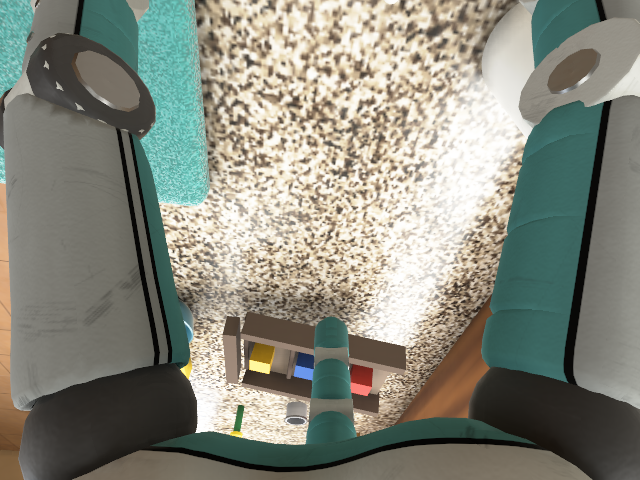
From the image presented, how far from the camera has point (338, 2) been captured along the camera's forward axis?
0.994 ft

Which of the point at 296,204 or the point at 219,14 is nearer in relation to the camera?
the point at 219,14

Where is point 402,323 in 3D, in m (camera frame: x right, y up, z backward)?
(0.138, -0.140, -0.618)

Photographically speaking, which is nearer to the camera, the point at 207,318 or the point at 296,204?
the point at 296,204

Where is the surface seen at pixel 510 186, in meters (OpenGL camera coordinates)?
(0.218, 0.061, -0.423)

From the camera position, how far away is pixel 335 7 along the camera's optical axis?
0.305 m

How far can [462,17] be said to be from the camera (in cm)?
30.8

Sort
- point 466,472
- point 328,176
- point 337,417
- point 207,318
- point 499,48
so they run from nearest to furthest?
point 466,472 → point 337,417 → point 499,48 → point 328,176 → point 207,318

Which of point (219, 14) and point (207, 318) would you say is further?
point (207, 318)

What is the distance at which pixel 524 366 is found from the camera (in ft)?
0.140

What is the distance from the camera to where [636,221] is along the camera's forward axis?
0.043 metres

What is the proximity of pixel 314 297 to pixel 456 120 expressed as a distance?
0.328 metres

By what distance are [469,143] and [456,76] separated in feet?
0.245

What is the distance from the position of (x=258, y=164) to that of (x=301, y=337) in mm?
235

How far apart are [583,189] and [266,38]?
0.334 m

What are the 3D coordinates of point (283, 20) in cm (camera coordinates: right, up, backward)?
(-3.1, 18.6, -31.3)

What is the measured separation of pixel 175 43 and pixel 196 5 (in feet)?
0.154

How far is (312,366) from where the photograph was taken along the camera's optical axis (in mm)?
535

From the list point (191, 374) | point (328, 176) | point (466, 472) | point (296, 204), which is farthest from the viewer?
point (191, 374)

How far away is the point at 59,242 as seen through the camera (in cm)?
4.5

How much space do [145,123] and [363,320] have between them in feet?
1.915

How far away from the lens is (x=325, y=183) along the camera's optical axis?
42.7cm

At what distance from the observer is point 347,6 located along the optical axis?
305 mm
